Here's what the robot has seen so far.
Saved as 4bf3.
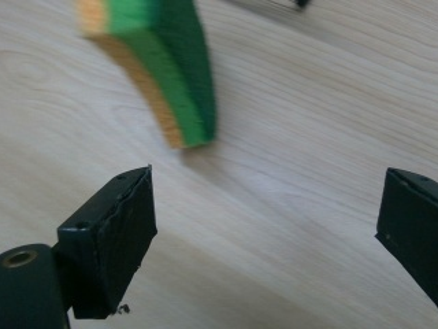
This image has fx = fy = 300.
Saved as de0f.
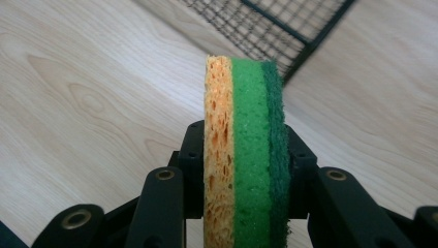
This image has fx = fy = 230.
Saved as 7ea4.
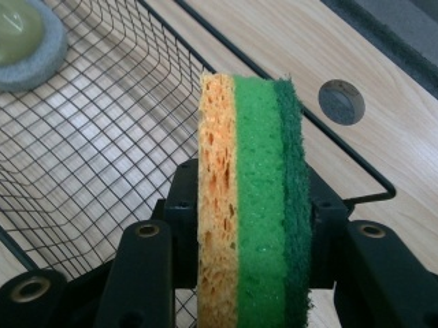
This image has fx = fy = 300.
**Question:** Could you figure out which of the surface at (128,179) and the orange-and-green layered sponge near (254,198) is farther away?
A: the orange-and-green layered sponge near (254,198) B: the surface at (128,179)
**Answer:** B

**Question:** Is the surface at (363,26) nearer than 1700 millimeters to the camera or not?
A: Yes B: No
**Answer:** A

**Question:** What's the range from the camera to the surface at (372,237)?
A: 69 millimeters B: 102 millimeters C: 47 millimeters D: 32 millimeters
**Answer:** A

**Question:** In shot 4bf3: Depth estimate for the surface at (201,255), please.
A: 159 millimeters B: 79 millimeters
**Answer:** A

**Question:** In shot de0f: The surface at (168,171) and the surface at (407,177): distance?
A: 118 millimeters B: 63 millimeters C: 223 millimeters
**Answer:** C

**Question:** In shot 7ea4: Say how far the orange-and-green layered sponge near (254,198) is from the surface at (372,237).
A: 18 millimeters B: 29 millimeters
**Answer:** B

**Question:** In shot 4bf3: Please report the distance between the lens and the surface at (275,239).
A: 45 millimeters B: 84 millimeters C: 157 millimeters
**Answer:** C

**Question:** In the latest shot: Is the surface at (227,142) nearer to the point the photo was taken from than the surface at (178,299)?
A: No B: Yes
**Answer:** B

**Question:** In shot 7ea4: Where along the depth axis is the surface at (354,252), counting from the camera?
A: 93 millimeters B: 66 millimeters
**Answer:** B

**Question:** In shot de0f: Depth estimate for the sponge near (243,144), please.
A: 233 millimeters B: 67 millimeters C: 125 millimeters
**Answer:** B

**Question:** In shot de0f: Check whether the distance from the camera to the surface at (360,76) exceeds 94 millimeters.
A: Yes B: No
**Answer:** A

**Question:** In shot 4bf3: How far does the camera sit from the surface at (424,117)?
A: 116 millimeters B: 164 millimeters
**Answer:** B

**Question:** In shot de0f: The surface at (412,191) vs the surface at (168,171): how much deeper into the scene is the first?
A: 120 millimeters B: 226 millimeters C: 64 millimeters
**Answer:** A

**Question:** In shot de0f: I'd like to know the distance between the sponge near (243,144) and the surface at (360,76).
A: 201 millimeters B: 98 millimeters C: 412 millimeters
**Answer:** A

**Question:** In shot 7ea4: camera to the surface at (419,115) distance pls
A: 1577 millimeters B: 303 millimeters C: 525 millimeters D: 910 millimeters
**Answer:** B

